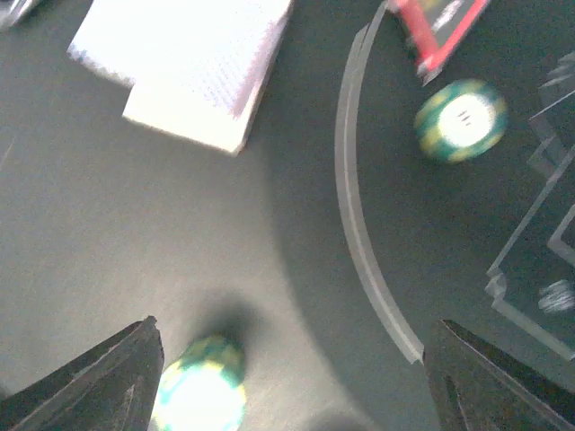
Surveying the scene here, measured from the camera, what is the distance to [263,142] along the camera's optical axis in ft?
0.69

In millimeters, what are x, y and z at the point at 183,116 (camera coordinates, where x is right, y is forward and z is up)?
(-53, 187, 54)

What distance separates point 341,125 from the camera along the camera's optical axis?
209 millimetres

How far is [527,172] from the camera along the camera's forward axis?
211mm

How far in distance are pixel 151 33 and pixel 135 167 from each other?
75 millimetres

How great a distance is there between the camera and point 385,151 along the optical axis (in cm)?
21.0

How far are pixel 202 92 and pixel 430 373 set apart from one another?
0.499 feet

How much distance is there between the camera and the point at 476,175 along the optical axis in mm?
210

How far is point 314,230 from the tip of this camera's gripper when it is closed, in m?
0.12

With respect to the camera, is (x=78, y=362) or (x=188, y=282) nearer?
(x=78, y=362)

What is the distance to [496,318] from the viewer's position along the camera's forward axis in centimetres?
21.1

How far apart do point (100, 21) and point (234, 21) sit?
0.215 feet

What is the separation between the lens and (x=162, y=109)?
19.0 cm

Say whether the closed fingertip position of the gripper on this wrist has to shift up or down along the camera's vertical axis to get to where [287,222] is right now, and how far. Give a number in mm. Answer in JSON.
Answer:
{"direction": "up", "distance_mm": 30}

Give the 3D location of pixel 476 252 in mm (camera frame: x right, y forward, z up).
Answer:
(116, 210, -22)

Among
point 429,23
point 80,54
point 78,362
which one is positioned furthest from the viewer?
point 429,23

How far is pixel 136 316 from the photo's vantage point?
20.8 centimetres

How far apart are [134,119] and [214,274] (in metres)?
0.10

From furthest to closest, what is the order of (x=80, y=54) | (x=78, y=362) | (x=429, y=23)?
(x=429, y=23), (x=80, y=54), (x=78, y=362)

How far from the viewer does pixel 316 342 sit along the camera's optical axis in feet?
0.69

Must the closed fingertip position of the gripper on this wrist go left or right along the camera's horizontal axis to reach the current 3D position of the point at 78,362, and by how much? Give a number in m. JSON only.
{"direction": "left", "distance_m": 0.042}

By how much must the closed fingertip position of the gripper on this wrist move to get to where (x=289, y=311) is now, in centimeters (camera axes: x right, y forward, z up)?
(0.1, 11.4, -2.3)

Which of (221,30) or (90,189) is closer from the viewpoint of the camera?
(221,30)

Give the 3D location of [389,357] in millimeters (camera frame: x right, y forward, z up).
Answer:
(63, 210, -85)

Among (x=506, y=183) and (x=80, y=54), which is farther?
(x=506, y=183)

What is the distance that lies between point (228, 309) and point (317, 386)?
0.233 ft

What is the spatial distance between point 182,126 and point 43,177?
0.303ft
